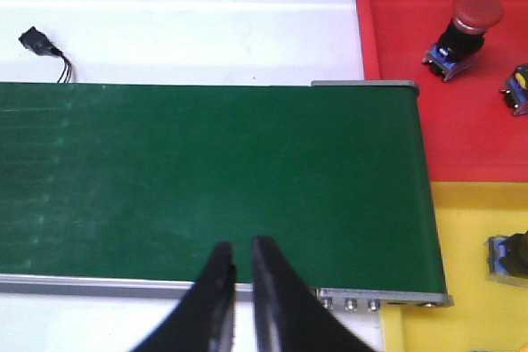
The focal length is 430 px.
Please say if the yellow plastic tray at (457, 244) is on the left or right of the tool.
Should be right.
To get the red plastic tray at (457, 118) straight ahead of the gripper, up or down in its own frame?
For pointing at the red plastic tray at (457, 118), the required vertical shift in the gripper frame is down.
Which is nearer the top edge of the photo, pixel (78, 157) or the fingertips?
Pixel (78, 157) is closer to the top edge than the fingertips.
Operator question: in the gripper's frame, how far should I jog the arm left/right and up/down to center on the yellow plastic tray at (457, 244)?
The in-plane displacement from the gripper axis to the yellow plastic tray at (457, 244) amounts to 16.0 cm to the right and 10.7 cm down.
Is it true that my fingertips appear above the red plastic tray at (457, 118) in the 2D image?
No.
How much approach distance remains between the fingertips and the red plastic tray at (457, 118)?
About 26.1 cm, forward only.
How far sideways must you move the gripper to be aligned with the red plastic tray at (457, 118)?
18.4 cm to the right or so.
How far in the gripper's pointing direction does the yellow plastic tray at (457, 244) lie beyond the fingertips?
The yellow plastic tray at (457, 244) is 18.3 cm ahead.
